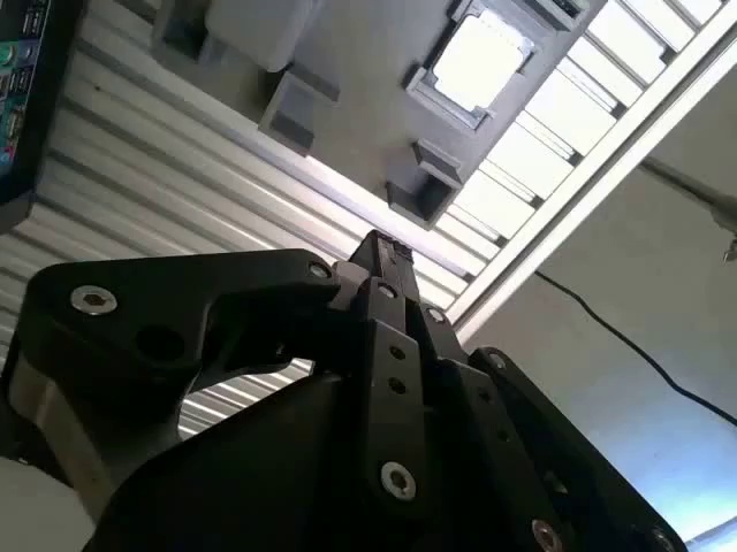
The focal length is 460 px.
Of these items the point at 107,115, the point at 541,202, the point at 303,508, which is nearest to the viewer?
the point at 303,508

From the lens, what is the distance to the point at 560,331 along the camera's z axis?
1483mm

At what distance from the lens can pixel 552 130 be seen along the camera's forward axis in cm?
31.2

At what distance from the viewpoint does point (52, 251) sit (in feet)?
1.16

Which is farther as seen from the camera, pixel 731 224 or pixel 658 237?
pixel 658 237

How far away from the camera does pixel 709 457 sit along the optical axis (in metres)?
1.88

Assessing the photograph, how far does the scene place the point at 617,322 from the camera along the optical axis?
147.2 cm

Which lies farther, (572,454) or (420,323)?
(420,323)

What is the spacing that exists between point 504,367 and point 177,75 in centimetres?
27.7

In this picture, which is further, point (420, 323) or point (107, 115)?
point (107, 115)

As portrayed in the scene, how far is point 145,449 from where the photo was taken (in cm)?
6.6

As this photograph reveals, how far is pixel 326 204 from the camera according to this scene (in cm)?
33.8

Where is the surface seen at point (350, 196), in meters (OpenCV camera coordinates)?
(-0.012, -0.058, 0.334)

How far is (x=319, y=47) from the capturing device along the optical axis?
0.909ft

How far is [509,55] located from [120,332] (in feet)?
0.88

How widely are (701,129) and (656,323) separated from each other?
2.098ft

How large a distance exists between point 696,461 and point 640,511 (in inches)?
92.77

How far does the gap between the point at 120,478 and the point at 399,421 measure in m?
0.04

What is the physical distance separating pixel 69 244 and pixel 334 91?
239mm

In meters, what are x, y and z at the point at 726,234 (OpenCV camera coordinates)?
(1.042, -0.120, 1.310)

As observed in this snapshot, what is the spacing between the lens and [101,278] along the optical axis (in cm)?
7.5

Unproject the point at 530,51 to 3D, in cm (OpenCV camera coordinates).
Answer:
(9.8, -13.5, 27.2)

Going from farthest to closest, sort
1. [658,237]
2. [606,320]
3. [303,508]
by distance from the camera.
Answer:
[606,320]
[658,237]
[303,508]
